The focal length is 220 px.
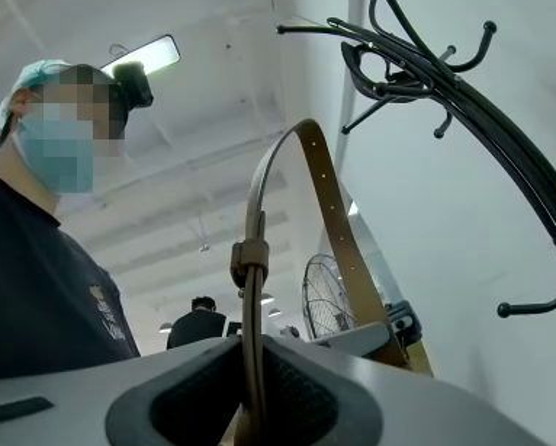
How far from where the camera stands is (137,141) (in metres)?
2.21

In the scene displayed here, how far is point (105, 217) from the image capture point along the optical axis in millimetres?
2911

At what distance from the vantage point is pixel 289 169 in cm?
326.9

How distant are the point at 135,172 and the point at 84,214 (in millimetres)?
1313

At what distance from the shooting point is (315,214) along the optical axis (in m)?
2.74

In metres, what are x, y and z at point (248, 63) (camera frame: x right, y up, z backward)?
(-0.250, 1.595, -1.899)

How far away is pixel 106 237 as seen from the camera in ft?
10.79

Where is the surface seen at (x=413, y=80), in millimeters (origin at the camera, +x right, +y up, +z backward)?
(232, 236, -309)

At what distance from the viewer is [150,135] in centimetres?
222.1

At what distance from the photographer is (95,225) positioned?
2.97 meters

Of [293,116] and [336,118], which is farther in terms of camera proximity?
[293,116]

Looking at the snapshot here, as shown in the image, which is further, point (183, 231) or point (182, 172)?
point (183, 231)

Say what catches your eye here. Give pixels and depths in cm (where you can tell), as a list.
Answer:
- strap [256,401]: 8.4 cm
- coat rack [534,191]

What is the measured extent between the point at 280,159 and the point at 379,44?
2982 mm

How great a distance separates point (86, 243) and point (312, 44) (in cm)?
457.7

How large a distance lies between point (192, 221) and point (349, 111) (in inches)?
122.29

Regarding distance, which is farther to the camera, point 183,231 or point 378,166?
point 183,231

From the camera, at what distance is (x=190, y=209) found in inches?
134.25
